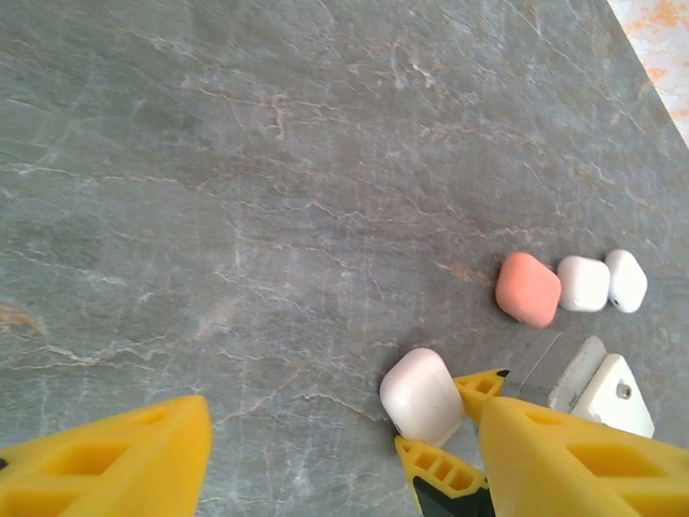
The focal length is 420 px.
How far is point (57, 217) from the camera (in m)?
0.159
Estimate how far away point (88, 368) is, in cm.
16.6
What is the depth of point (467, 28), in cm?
28.2
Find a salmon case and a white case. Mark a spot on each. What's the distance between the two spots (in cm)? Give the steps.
Salmon case: at (526, 290), depth ≈ 29.2 cm
White case: at (585, 283), depth ≈ 33.5 cm
Offset across the image ≈ 6.6 cm
Depth offset = 33.5 − 29.2 = 4.3 cm
Straight-line distance = √(offset across the image² + depth offset²) = √(6.6² + 4.3²) = 7.9 cm
